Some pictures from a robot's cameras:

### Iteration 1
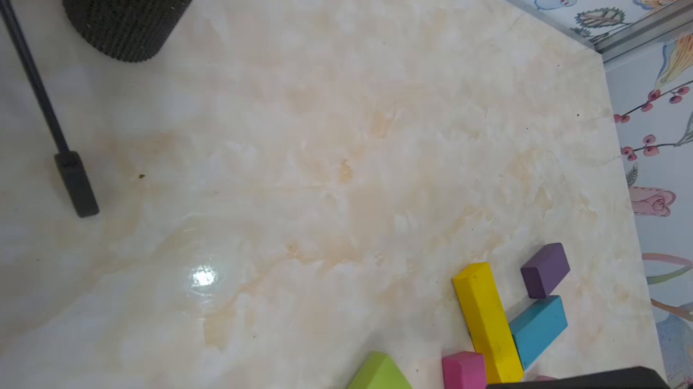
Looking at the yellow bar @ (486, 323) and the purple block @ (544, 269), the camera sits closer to the yellow bar.

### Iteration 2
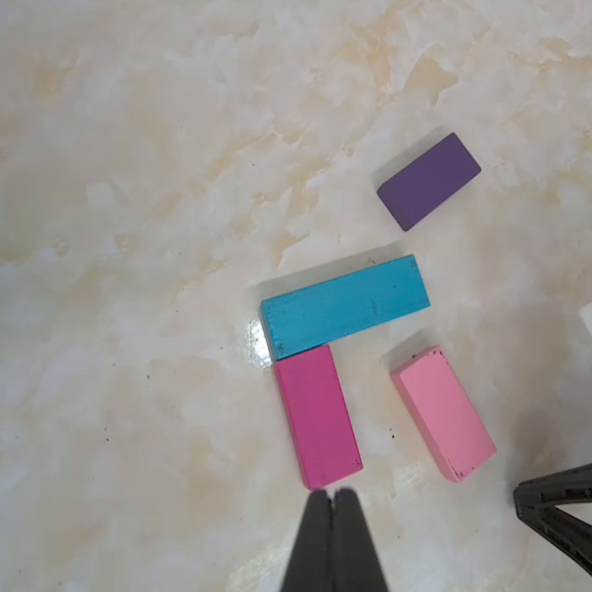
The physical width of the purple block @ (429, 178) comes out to 2.9 centimetres.
